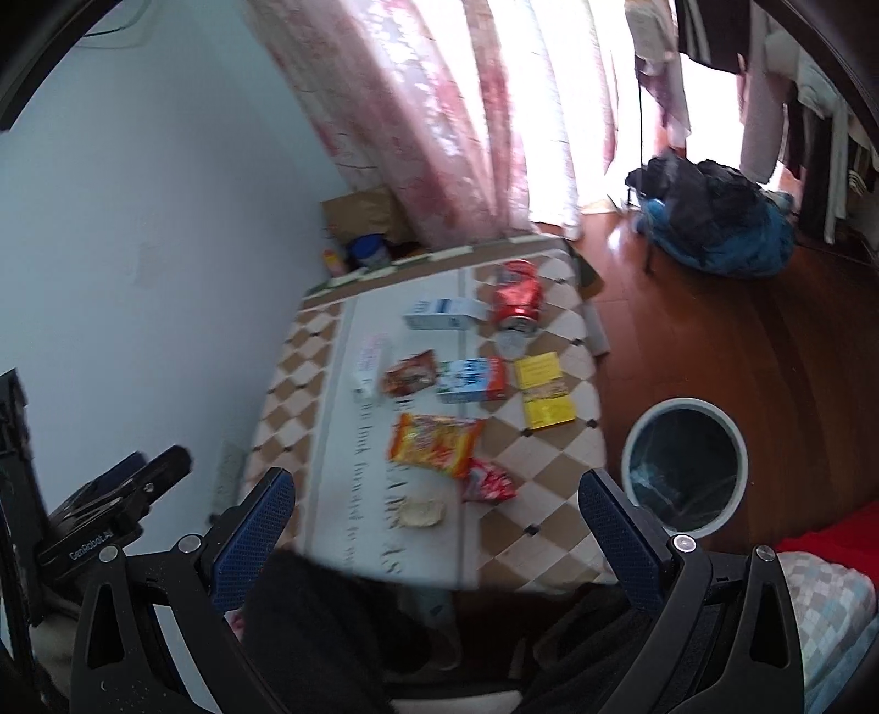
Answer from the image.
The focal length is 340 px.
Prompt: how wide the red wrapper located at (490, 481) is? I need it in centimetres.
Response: Around 5.7 cm, I'd say.

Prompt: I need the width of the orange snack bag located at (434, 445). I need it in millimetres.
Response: 70 mm or so.

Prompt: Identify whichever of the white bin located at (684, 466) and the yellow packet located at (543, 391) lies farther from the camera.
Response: the white bin

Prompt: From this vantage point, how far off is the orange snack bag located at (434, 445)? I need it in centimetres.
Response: About 42.6 cm from the camera.

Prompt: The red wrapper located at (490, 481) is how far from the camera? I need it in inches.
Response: That's 14.1 in.

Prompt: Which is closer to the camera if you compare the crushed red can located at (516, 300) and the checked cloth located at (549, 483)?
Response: The checked cloth is nearer.

